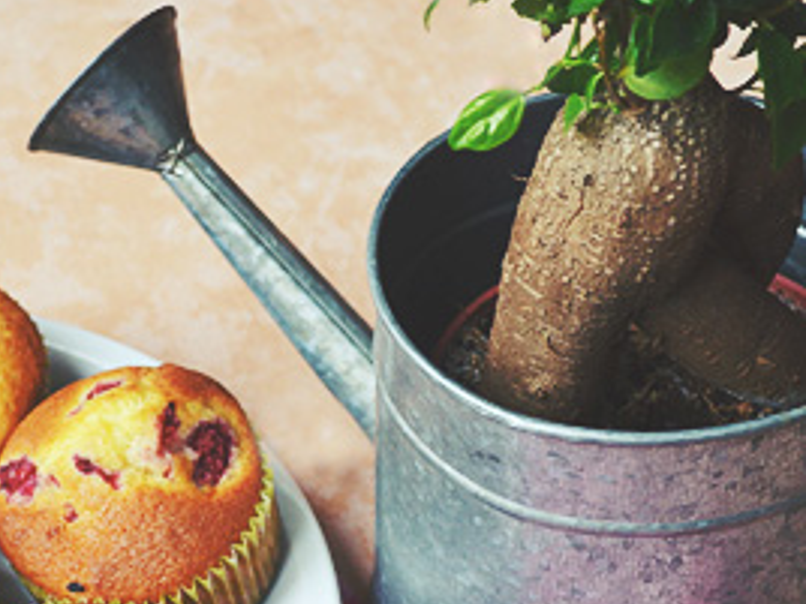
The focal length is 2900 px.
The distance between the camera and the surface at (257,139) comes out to 97 cm.
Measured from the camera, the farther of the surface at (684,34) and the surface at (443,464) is the surface at (443,464).
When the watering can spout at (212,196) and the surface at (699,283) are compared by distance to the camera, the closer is the surface at (699,283).
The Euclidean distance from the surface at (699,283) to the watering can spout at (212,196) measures 17 cm.
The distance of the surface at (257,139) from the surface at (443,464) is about 30 cm.
